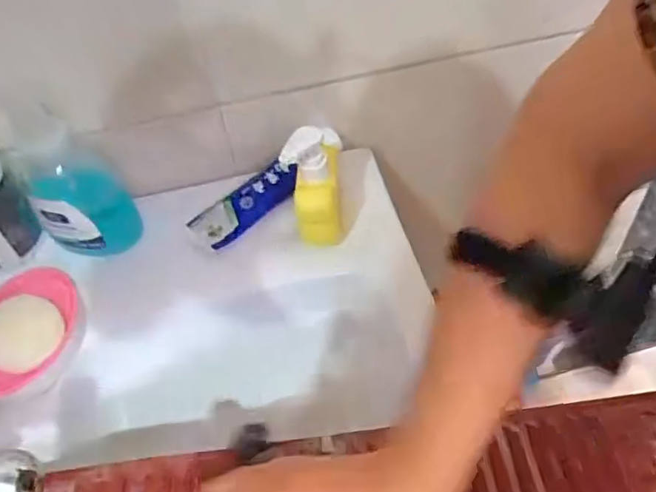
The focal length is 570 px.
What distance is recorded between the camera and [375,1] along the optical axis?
0.520m

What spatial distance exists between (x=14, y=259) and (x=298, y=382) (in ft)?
0.971

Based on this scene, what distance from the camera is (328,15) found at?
522 mm

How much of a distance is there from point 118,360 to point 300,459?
0.256 meters

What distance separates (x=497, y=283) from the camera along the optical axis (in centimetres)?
31.1

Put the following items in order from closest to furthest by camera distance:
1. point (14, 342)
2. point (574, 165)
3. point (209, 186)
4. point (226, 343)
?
point (574, 165), point (14, 342), point (226, 343), point (209, 186)

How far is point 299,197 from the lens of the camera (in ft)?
1.700

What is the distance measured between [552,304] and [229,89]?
1.273ft

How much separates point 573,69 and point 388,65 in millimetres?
313

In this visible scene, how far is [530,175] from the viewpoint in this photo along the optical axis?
347mm

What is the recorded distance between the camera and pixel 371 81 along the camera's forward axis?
610 millimetres

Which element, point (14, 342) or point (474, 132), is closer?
point (14, 342)

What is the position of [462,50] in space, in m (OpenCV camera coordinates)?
(0.144, -0.209, 0.606)

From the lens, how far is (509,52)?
620mm

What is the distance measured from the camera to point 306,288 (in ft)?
1.802

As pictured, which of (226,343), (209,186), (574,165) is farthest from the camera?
(209,186)

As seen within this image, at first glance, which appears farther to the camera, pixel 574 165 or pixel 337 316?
pixel 337 316

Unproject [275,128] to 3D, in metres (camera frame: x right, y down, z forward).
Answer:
(-0.057, -0.128, 0.625)

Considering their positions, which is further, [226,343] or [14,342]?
[226,343]

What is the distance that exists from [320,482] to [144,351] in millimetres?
281

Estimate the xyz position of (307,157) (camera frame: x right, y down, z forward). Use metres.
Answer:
(-0.017, -0.076, 0.490)

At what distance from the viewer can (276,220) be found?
23.02 inches

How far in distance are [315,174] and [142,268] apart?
194 mm
